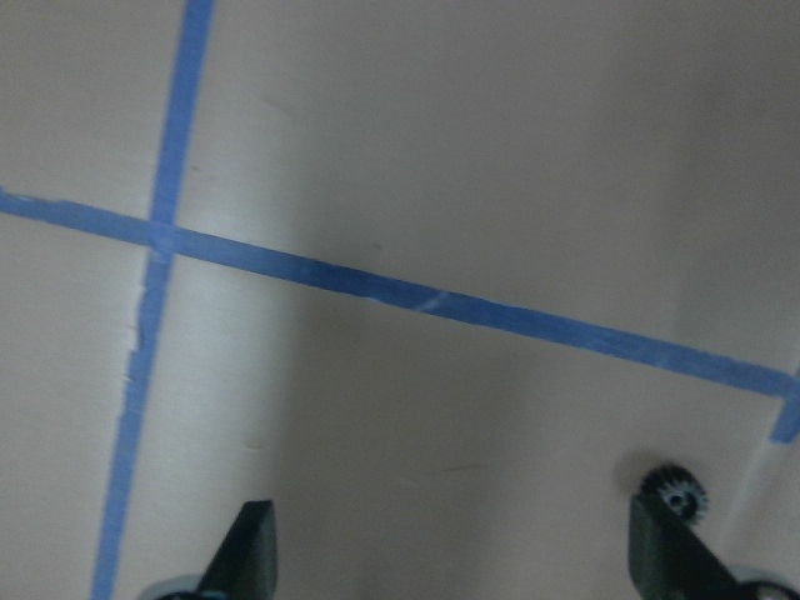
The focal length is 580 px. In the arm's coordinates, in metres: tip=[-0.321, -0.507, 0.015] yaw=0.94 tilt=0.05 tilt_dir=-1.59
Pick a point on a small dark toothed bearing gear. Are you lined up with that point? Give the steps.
Small dark toothed bearing gear: pixel (670, 481)
Going straight down, the gripper lands at: (444, 436)
Error right in the picture ≈ 0.081 m
Error up in the picture ≈ -0.016 m
Picture right, in the arm's axes = (cos(yaw), sin(yaw)) = (cos(0.94), sin(0.94)) = (0.590, 0.808)
Picture up, in the arm's axes = (-sin(yaw), cos(yaw)) = (-0.808, 0.590)
Move = error right × picture right + error up × picture up = 0.081 × (0.590, 0.808) + (-0.016) × (-0.808, 0.590) = (0.061, 0.056) m
New position = tip + move = (-0.321, -0.507) + (0.061, 0.056) = (-0.260, -0.451) m
Length of the move = √(0.061² + 0.056²) = 0.083 m
Lined up (within 0.02 m)? 0.083 ≥ 0.02, so no
